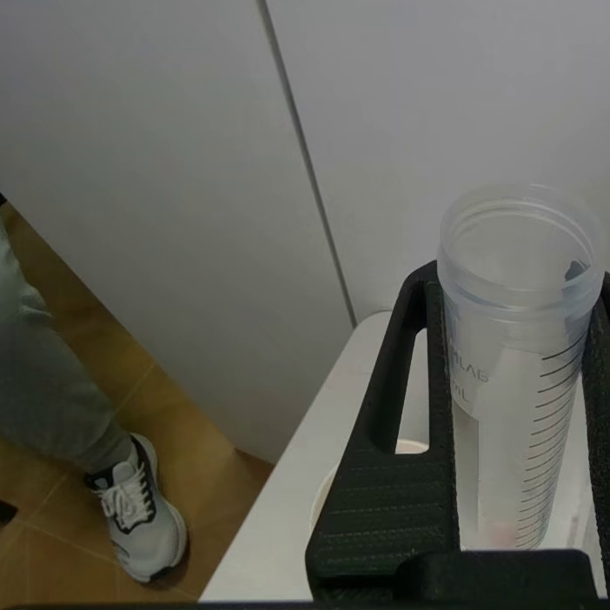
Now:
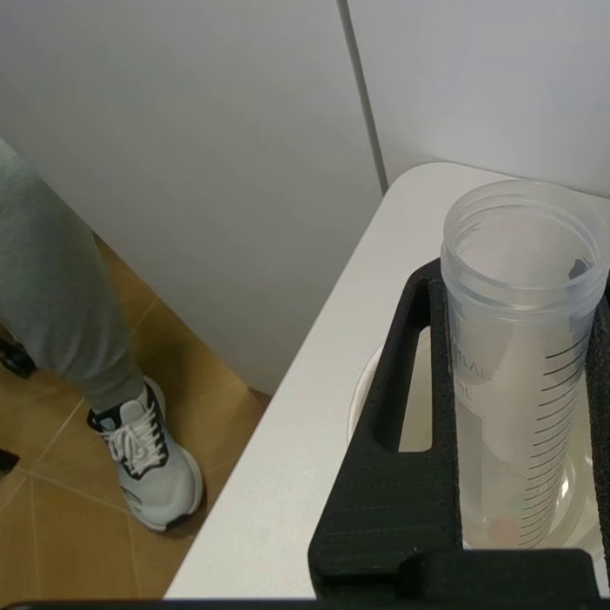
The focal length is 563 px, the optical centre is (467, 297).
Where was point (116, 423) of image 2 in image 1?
[108, 483]
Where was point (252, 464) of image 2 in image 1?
[244, 532]
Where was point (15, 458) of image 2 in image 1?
[14, 510]
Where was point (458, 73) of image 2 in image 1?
[396, 266]
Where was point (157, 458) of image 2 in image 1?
[145, 514]
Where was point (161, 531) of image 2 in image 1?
[145, 582]
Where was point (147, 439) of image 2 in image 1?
[136, 497]
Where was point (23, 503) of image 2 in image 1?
[18, 553]
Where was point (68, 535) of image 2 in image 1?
[58, 585]
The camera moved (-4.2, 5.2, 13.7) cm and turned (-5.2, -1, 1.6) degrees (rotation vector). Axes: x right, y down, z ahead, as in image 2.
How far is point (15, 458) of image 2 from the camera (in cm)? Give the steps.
Match in image 1: (14, 510)
Lens distortion: too large to triangulate
Depth ≈ 104.5 cm
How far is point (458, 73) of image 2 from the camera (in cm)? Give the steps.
Match in image 1: (396, 266)
Lens distortion: small
Corrected for the turn = (396, 266) rotated by (5.2, 1, -1.6) degrees = (404, 216)
Parallax in y = 216 − 73 = 143 px
Pixels from centre = 216 − 297 = -81 px
Depth = (focal length × move down − pixels from centre × move ahead) / parallax = (563 × 5.2 − (-81) × 13.7) / 143 = (2927.6 − (-1109.7)) / 143 = 4037.3 / 143 = 28.2 cm
